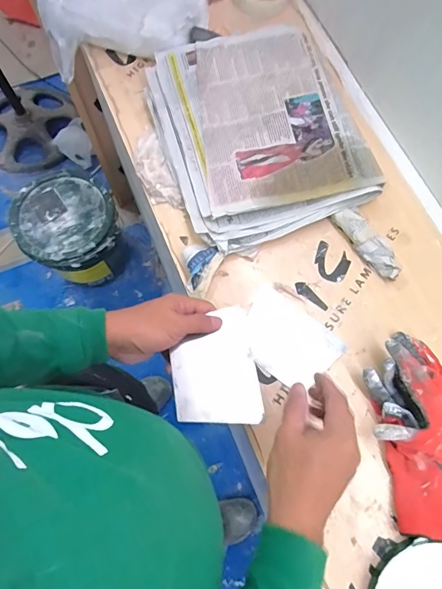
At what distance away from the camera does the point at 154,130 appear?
0.644m

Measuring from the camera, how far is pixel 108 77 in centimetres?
69.6

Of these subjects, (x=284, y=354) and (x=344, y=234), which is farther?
(x=344, y=234)

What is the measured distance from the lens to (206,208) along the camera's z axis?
575 mm

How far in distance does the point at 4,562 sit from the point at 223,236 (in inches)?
17.72

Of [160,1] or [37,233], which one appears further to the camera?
[37,233]

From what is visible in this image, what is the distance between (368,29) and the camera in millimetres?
657

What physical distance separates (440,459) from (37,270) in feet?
4.725

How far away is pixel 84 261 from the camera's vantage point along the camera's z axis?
1200 millimetres

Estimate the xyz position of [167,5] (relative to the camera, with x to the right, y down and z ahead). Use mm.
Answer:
(-86, -464, 626)

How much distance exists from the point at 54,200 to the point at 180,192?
793 mm

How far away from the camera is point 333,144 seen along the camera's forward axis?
0.596 metres

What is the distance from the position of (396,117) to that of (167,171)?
0.391 metres

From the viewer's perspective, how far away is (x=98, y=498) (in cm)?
23.5

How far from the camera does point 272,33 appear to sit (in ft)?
2.198

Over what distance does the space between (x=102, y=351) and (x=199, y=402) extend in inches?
4.87

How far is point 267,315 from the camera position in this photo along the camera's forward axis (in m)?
0.556

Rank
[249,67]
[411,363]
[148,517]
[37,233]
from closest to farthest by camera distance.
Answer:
[148,517]
[411,363]
[249,67]
[37,233]

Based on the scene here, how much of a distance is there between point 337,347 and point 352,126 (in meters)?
0.347

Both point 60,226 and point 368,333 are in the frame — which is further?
point 60,226

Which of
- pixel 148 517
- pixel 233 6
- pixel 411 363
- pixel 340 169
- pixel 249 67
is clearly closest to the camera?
pixel 148 517

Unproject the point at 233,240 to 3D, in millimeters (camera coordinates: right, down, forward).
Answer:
(18, -78, 568)

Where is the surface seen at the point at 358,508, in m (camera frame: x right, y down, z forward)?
(0.168, 0.261, 0.476)
